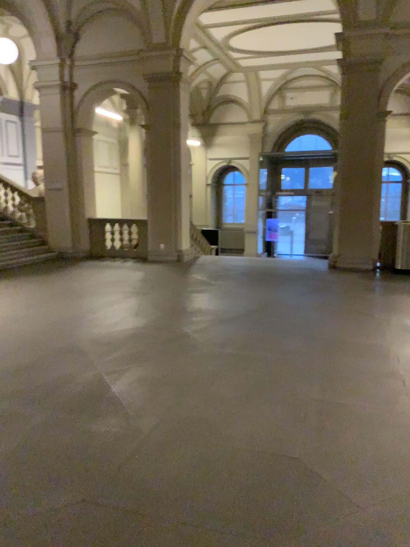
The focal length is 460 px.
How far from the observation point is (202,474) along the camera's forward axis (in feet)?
8.46

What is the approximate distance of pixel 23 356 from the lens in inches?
174

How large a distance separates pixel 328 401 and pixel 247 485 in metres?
1.23

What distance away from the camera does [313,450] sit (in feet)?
9.22

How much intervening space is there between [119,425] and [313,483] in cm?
134

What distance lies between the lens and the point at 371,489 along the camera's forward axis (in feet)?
8.01

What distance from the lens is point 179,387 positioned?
12.3ft

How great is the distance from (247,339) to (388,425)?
6.66 feet

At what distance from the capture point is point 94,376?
3.97 meters

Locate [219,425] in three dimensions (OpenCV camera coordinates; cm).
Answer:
(11, 108, 312)

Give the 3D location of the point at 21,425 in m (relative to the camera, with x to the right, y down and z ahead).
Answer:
(-1.26, 1.08, 3.13)

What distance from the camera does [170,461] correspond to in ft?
8.86

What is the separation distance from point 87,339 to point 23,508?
8.82 feet

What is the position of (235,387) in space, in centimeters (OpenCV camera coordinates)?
(25, 98, 376)

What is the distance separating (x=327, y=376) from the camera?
13.0ft

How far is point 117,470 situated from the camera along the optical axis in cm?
262
